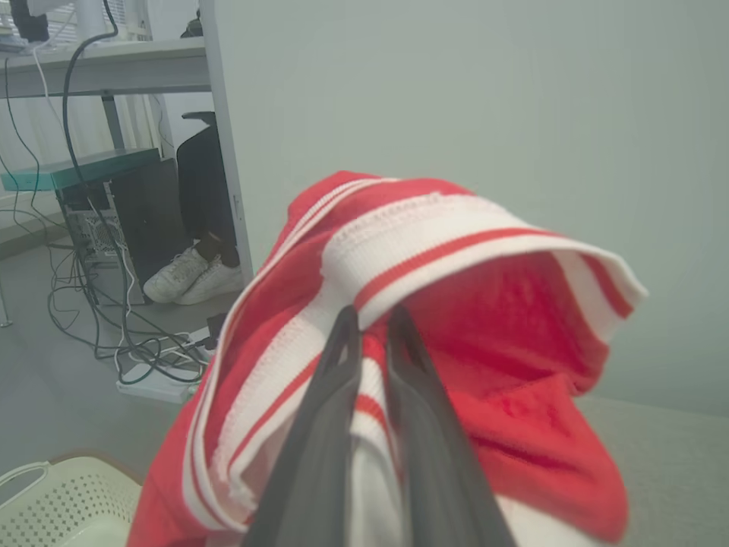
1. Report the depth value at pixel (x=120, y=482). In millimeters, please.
597 millimeters.
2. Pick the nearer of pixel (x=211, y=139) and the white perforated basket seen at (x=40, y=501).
The white perforated basket seen at (x=40, y=501).
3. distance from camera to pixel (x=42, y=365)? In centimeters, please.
110.3 centimeters.
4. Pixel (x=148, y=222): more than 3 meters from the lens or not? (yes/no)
No.
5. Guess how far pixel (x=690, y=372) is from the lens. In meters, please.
0.587 meters.
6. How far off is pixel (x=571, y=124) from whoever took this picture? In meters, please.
0.515 meters.
